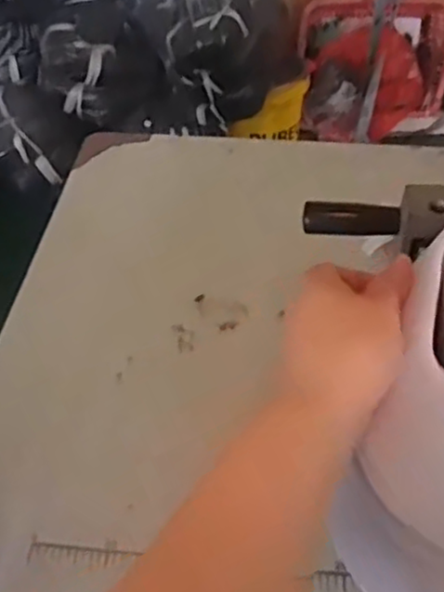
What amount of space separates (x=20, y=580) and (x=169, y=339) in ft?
0.704

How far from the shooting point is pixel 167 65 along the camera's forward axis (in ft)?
5.337

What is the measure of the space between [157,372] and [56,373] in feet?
0.257

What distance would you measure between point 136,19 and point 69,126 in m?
0.298

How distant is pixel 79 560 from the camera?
1.409 ft

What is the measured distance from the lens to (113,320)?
0.565 meters

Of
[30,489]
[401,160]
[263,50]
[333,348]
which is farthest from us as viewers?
[263,50]

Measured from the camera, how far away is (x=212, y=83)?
1.551 m

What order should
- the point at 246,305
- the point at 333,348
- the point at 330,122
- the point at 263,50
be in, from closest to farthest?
1. the point at 333,348
2. the point at 246,305
3. the point at 263,50
4. the point at 330,122

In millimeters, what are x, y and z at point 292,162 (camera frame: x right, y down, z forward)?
(76, -147, 746)

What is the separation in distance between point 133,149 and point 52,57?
3.355 ft

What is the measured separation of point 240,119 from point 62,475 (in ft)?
4.364

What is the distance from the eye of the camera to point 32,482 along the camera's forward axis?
0.466 m

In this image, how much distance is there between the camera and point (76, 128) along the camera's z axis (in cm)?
165.9

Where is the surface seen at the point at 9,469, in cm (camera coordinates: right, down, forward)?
(-14.7, 12.0, 46.8)

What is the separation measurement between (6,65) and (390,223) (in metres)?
1.470

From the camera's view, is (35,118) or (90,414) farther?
(35,118)

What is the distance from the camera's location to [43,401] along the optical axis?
0.507 metres

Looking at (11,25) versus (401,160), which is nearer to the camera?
(401,160)

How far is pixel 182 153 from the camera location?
0.743 meters

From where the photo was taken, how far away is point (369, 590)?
1.201ft

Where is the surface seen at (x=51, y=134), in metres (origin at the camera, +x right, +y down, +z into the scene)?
(-0.414, -0.392, 1.645)

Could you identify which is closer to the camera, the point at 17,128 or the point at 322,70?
the point at 17,128
